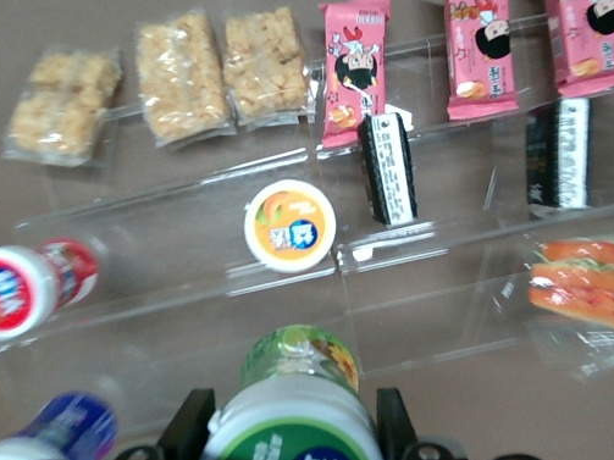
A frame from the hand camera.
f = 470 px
1. Where along the depth axis is the surface at (223,308), counting from the camera? Report lengths in mm.
About 456 millimeters
2. Does this frame include the green gum?
Yes
3. Please identify which of the surface at (51,56) and the surface at (39,456) is nearest the camera.
The surface at (39,456)
